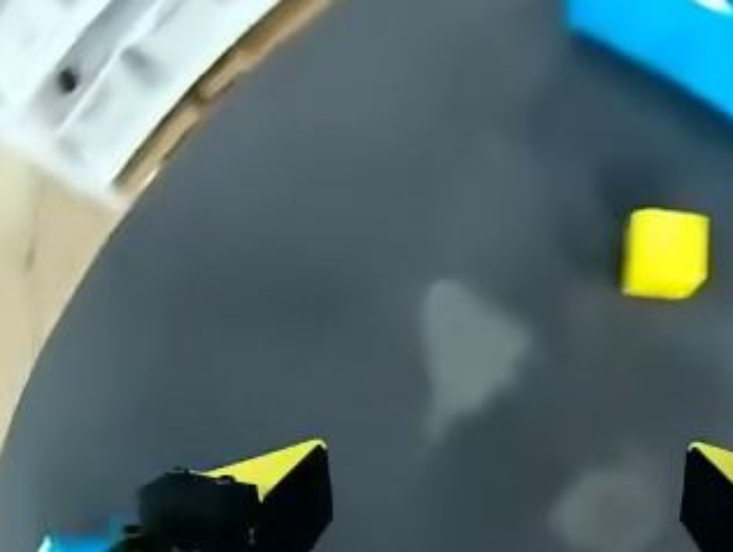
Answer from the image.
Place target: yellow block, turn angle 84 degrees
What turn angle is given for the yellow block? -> The turn angle given is 84 degrees.
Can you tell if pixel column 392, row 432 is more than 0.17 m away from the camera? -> Yes
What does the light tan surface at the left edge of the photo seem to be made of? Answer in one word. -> Wood
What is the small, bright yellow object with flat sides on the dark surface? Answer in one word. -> Cube
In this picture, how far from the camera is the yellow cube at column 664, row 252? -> 0.174 m
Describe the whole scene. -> A dark grey surface with a curved edge fills most of the view, with a small yellow block on the right and part of a bright blue object in the top right corner. A pale, whitish structure is in the top left corner, next to a light tan area. Black gripper fingers with yellow parts show at the bottom.
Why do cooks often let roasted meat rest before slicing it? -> Resting helps the meat keep more of its juices when it is cut.
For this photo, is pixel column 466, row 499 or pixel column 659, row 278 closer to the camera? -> Pixel column 659, row 278
